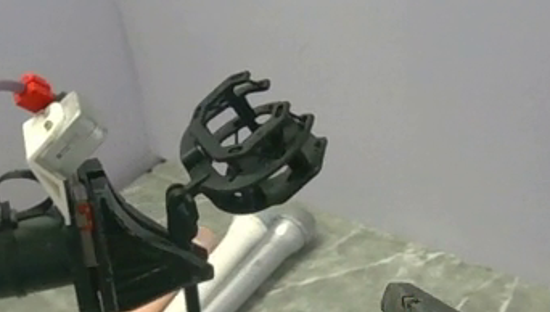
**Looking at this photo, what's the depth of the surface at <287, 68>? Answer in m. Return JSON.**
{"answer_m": 0.836}

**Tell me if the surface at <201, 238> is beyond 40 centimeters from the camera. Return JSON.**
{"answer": true}

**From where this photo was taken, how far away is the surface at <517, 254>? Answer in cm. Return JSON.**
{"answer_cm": 75.4}

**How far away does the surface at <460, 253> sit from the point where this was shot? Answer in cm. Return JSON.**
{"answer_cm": 79.9}

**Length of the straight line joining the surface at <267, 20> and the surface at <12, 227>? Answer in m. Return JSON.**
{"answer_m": 0.460}

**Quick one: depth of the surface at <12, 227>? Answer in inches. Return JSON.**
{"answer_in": 17.3}

